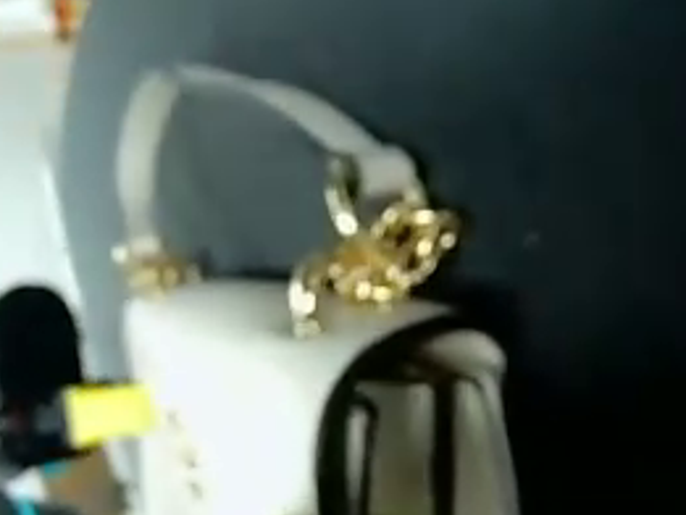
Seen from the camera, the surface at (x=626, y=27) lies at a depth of 7 centimeters.
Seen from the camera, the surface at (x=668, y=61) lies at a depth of 7 centimeters.
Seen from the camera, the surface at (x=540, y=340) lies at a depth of 10 centimeters.
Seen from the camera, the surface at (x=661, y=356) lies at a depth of 8 centimeters.
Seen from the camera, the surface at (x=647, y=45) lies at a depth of 7 centimeters.
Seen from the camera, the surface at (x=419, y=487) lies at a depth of 11 centimeters.
